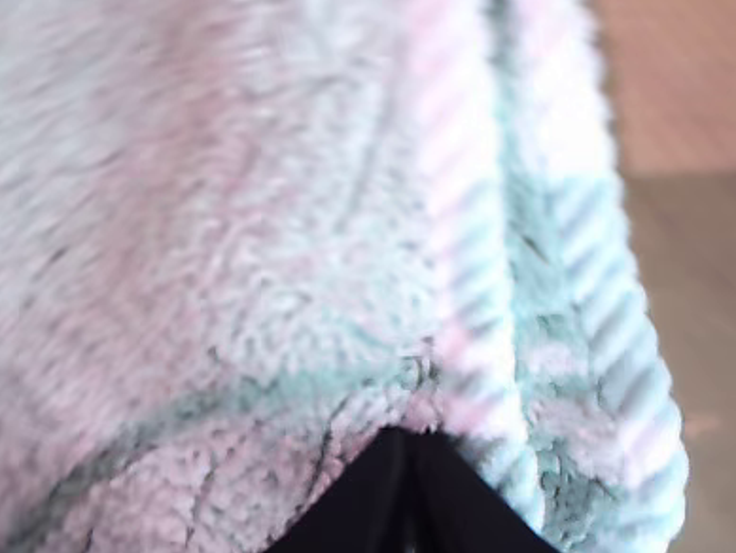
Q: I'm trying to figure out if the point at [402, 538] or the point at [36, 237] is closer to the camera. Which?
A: The point at [402, 538].
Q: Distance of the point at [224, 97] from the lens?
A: Approximately 13.5 cm.
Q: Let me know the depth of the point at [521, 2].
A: Approximately 12.7 cm.
